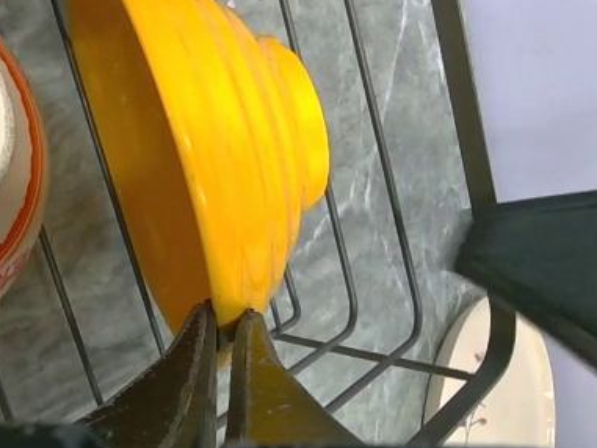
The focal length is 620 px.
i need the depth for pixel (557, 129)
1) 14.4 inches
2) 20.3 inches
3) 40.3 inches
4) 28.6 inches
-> 2
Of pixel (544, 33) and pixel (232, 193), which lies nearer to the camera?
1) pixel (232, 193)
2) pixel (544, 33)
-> 1
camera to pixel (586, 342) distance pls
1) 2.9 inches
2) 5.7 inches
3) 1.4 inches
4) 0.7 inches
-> 2
